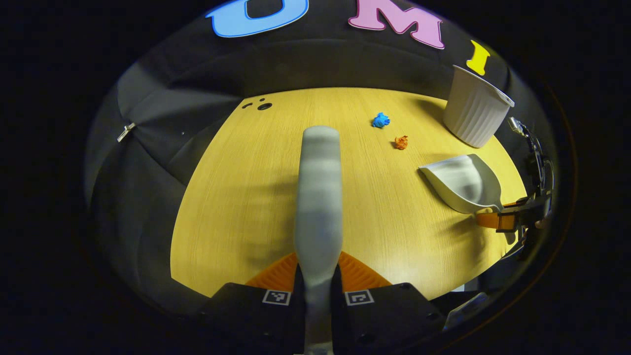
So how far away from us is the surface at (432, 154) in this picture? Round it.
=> Maybe 30 cm.
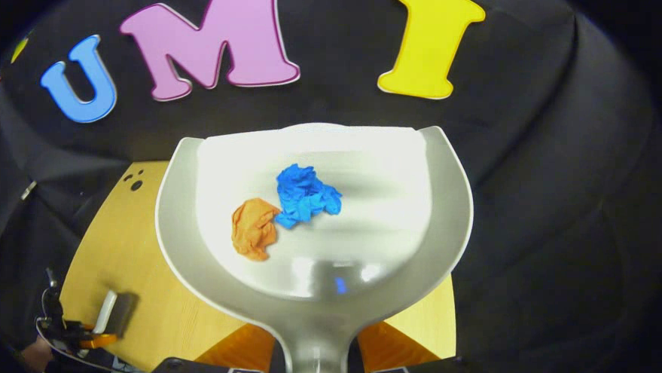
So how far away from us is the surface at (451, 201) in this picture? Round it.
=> Maybe 14 cm.
